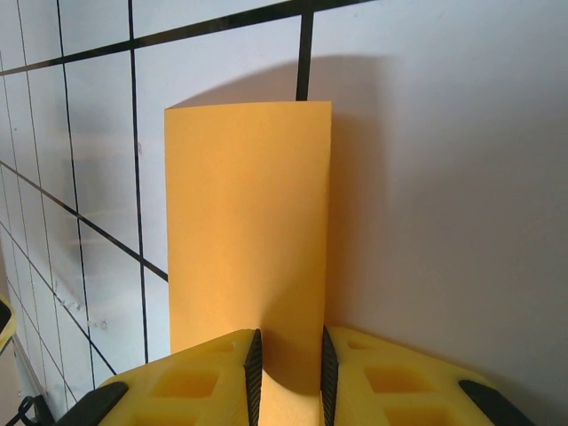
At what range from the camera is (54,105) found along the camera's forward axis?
0.24 m

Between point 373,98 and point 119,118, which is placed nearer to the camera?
point 373,98

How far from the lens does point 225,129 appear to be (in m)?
0.10

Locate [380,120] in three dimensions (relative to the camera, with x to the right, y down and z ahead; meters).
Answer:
(0.021, -0.021, 0.076)

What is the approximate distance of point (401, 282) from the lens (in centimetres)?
7.8

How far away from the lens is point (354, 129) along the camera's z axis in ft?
0.27

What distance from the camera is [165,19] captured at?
0.422 ft

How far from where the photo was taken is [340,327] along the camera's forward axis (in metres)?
0.09

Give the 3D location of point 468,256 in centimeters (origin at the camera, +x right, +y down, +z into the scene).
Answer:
(3.6, 0.8, 6.8)

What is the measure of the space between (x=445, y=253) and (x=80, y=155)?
0.736ft

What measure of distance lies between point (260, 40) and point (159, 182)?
0.08m

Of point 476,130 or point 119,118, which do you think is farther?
point 119,118

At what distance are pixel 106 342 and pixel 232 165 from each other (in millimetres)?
206

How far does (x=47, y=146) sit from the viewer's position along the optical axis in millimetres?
271

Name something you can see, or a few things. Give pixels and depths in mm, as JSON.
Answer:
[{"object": "paper", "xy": [244, 223], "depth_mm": 96}]

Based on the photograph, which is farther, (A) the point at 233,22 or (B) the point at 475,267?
(A) the point at 233,22

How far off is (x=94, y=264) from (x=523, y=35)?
0.25 meters

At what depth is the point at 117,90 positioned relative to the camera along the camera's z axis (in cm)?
16.7
